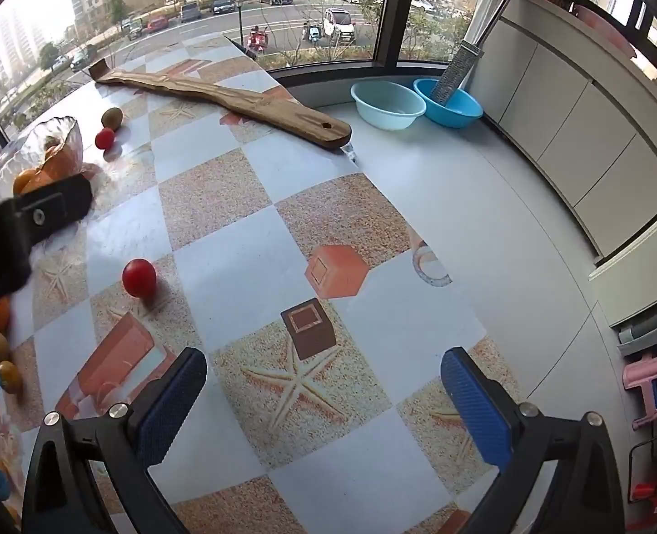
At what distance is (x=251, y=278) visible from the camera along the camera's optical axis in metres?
0.14

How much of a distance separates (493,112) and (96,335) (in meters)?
1.65

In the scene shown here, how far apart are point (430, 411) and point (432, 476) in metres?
0.03

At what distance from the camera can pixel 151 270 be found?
0.406 ft

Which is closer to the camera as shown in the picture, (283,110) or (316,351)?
(316,351)

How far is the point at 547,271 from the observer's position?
85.8 cm

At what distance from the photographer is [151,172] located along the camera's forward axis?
17.0cm

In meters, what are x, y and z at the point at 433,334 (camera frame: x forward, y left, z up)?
(0.129, -0.052, -0.033)

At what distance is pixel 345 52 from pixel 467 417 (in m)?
1.45

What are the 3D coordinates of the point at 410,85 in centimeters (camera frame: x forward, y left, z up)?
(119.7, -43.2, 95.1)

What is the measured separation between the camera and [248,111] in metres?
0.19

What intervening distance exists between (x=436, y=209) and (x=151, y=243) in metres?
0.94

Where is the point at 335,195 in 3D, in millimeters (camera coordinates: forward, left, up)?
(164, -4, 43)

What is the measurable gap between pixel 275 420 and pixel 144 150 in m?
0.22

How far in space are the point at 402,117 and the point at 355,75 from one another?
0.31 metres

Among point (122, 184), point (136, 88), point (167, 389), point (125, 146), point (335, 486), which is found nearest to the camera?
point (167, 389)

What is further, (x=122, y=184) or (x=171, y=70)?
(x=171, y=70)

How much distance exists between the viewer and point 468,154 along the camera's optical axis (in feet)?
3.58

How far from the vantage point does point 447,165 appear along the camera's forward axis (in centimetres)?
103.7

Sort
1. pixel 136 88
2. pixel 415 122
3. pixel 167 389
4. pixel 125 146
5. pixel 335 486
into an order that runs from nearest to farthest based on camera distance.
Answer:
pixel 167 389 < pixel 335 486 < pixel 125 146 < pixel 136 88 < pixel 415 122

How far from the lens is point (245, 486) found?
0.09m

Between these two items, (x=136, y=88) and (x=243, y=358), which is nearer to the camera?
(x=243, y=358)

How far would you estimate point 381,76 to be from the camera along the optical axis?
108.8 centimetres
